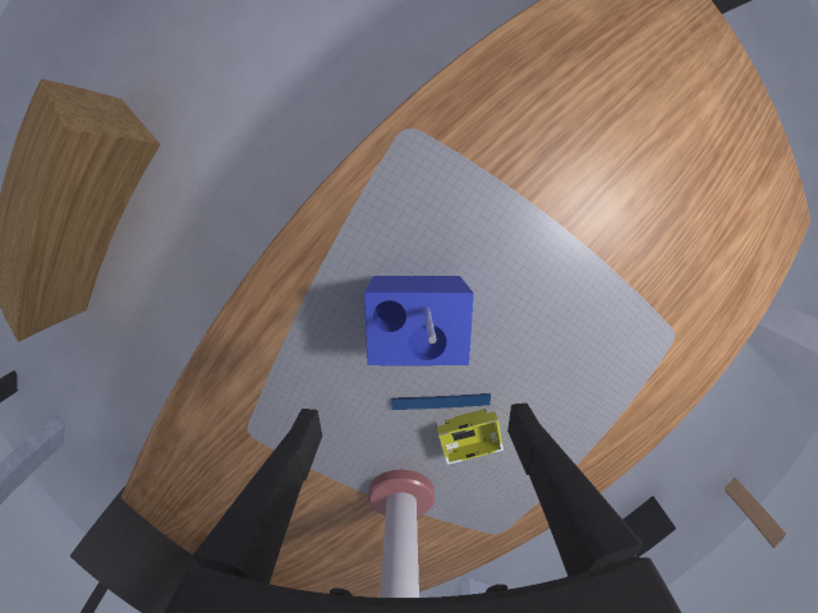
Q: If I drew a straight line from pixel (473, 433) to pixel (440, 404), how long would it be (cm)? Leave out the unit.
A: 6
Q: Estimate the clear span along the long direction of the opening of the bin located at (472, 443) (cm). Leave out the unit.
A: 6
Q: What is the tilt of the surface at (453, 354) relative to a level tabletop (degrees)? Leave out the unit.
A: 0
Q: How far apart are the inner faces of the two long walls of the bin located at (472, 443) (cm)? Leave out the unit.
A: 4
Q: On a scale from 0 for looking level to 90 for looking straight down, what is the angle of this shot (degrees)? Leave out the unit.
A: 74
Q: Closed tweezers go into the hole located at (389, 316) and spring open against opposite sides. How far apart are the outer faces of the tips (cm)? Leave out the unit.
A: 3
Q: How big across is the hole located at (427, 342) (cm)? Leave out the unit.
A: 3
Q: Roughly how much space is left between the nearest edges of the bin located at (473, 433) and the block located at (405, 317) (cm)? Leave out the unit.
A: 10
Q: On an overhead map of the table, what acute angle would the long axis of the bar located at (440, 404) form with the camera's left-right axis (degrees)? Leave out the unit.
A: 2
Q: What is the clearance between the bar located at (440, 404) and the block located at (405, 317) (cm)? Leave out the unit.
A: 7
